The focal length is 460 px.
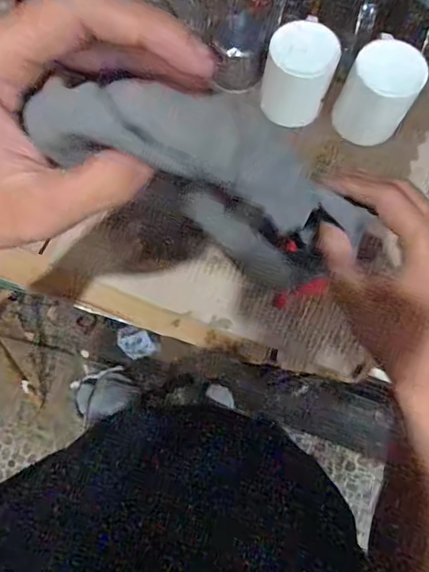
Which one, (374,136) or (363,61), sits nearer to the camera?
(363,61)

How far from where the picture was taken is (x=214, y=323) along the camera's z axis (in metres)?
0.501

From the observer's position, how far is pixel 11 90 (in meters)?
0.159

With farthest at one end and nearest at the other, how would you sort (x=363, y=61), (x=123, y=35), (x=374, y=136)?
(x=374, y=136) > (x=363, y=61) > (x=123, y=35)

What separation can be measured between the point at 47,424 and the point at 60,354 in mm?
72

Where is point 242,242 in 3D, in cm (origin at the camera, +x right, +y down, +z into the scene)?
(2.9, -4.6, 48.3)

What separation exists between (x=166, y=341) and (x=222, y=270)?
102 millimetres

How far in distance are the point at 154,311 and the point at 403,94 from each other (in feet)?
1.155

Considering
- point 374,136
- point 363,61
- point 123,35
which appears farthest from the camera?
point 374,136

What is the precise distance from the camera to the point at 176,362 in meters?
0.513

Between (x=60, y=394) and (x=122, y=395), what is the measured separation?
6.5 centimetres

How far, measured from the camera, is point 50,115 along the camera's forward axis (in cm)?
17.0

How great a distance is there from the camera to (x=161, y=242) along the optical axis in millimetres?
500

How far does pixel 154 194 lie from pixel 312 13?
285 mm

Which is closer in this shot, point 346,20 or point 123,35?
point 123,35

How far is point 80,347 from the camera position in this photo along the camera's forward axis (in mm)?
499

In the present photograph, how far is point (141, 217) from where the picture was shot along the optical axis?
1.620ft

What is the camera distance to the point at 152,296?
51.1cm

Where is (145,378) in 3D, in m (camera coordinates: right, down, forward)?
(-0.077, 0.101, 0.510)

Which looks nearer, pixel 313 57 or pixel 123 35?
pixel 123 35

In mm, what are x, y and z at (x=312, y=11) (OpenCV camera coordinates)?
(114, -319, 519)

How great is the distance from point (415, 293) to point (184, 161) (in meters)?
0.165

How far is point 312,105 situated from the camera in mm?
528
